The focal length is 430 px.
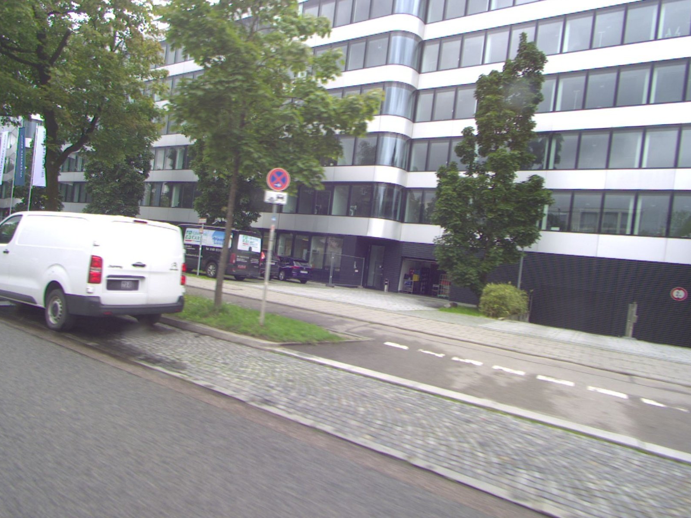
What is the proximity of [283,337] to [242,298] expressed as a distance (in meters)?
4.97

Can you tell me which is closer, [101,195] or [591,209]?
[591,209]

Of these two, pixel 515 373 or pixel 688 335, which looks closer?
pixel 515 373

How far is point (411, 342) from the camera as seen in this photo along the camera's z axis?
8626 millimetres

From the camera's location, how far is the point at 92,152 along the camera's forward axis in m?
15.0

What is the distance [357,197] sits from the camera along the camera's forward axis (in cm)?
3196

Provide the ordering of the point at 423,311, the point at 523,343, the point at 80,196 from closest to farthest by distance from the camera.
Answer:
the point at 523,343, the point at 423,311, the point at 80,196

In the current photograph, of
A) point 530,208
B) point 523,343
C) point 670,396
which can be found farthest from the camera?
point 530,208

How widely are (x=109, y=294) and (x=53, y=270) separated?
1.18m

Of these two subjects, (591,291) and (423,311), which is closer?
(423,311)

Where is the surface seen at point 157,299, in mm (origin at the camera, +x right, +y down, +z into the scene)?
(-3235, 667, 7200)

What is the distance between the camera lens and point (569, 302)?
23180mm

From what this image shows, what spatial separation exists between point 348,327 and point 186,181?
104 feet

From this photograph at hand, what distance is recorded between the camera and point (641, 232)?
26.2 m

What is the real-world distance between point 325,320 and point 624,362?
6307 millimetres

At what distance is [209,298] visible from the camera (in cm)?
1103

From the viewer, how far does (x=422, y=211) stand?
90.7ft

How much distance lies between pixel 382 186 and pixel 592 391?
71.7 ft

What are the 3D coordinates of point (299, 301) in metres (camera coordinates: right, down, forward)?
(-1.41, 1.24, 12.79)

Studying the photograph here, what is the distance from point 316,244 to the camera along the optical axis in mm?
30188

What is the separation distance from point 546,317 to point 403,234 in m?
9.65

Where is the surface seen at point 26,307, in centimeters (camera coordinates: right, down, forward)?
(-646, 95, 835)

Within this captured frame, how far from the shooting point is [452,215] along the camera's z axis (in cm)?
1866
